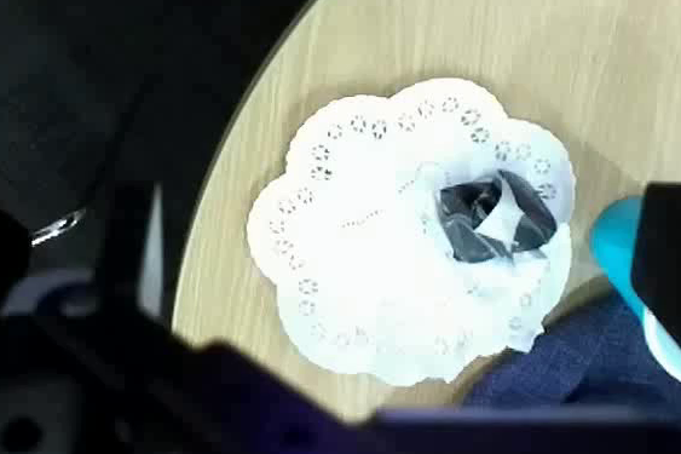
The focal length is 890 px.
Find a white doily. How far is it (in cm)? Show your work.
Position in the image: (396, 314)
Opposite edges: (259, 267), (573, 203)
Apparent span = √((573 − 259)² + (267 − 203)²) = 320 px
Physical span ≈ 22.5 cm
Depth = focal length × physical span ÷ apparent span = 890 × 22.5 ÷ 320 = 62.6 cm
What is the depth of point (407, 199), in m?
0.622
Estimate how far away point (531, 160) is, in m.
0.621
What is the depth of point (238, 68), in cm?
139.9
